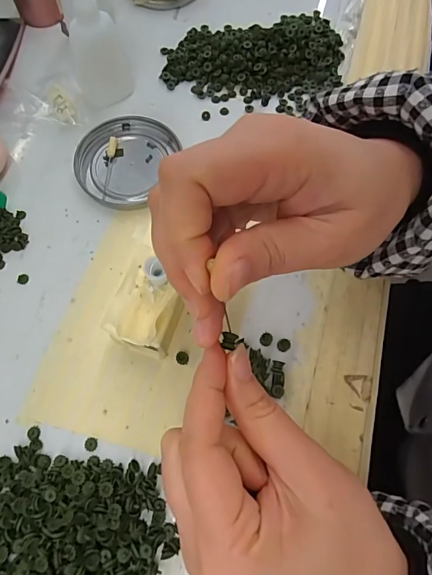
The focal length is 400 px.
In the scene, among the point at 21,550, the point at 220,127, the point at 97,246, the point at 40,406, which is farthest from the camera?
the point at 220,127

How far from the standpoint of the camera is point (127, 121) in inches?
11.89

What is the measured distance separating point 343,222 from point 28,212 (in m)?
0.227

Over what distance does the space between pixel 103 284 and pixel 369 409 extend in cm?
18.2

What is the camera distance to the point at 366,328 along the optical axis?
0.856 feet

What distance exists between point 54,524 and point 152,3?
0.412 meters

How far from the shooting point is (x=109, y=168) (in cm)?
29.4

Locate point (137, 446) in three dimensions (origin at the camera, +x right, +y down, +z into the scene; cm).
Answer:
(-4.6, 9.1, 23.3)

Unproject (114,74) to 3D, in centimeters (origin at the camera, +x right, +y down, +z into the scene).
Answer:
(-7.9, -16.5, 29.3)

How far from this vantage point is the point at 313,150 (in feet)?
0.442

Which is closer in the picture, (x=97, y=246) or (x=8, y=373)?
(x=8, y=373)

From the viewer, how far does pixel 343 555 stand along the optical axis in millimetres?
153

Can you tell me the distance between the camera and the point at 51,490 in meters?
0.214

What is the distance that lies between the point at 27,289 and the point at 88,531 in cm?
14.7

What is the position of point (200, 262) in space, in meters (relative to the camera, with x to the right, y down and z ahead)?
(-0.005, -0.009, 0.133)

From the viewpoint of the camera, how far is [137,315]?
0.734 feet

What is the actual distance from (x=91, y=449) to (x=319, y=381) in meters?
0.139

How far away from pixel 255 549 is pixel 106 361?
0.138 metres

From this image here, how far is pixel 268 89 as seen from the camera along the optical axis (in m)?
0.321

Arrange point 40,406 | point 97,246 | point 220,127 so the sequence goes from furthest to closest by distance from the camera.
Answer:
point 220,127 → point 97,246 → point 40,406

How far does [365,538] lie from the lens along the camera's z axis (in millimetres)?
161

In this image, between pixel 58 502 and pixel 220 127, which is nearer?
pixel 58 502

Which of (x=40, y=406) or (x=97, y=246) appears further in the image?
(x=97, y=246)
